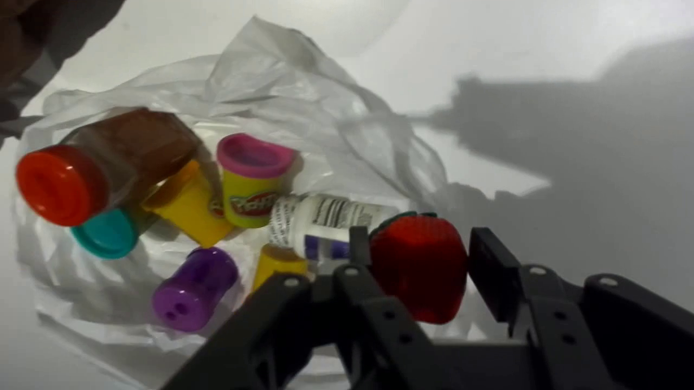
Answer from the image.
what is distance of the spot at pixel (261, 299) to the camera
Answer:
110 mm.
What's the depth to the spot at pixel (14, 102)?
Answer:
321 mm.
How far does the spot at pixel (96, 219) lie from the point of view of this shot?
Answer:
286 mm.
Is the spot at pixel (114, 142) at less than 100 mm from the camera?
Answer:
No.
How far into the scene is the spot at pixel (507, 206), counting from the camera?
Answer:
283 mm.
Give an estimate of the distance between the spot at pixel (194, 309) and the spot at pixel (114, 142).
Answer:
137 mm.
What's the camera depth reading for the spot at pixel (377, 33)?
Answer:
253 mm.
